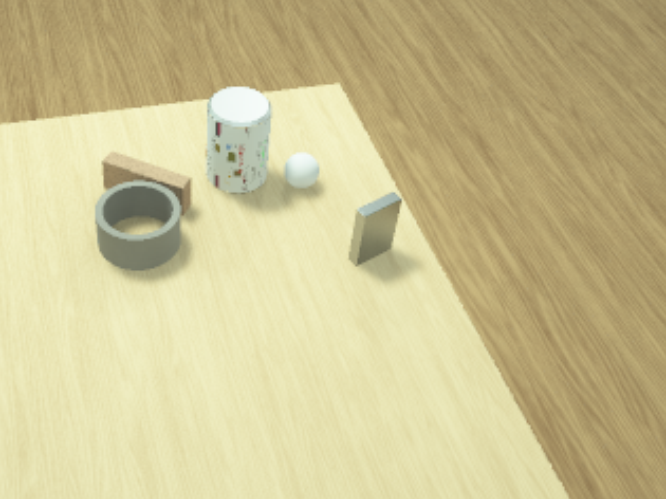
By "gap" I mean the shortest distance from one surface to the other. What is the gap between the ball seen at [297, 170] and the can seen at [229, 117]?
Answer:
2.1 cm.
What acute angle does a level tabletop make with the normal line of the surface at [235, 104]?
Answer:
90 deg.
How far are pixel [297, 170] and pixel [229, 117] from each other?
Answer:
11.1 cm.
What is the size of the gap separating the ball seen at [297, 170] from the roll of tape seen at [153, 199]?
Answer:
14.5 cm.
